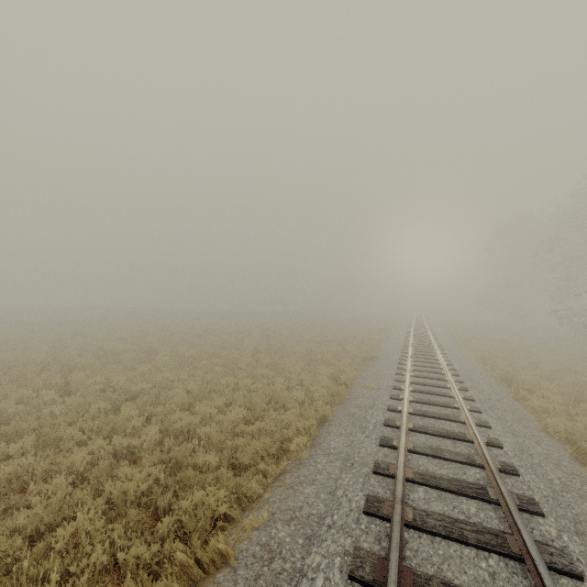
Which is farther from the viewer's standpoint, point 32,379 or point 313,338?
point 313,338

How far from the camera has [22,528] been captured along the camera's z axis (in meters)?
4.40

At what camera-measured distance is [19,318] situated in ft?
95.6

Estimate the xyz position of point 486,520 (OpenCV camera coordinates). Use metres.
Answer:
(2.81, 3.31, 4.27)

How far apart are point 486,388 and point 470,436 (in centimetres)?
572

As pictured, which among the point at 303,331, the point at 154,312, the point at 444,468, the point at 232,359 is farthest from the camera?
the point at 154,312

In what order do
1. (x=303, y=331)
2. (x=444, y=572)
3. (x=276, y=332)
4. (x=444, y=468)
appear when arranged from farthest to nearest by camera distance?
(x=303, y=331) → (x=276, y=332) → (x=444, y=468) → (x=444, y=572)

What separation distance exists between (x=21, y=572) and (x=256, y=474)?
10.8 ft

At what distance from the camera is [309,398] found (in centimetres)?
1030

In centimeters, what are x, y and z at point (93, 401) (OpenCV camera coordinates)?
(-634, 341, 928)

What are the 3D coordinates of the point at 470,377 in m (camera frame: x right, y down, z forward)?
(7.65, 3.64, 12.72)

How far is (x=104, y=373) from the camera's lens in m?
11.4

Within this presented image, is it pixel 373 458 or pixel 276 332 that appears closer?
pixel 373 458

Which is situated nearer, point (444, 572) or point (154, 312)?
point (444, 572)

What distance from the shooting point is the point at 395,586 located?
118 inches

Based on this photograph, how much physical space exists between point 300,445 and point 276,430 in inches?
71.8

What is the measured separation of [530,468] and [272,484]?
503cm

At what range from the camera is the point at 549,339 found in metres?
27.8

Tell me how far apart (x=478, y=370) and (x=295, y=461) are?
40.3 ft

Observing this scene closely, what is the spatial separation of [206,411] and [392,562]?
6.05m

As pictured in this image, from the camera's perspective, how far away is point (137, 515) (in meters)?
4.55

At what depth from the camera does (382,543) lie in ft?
12.5
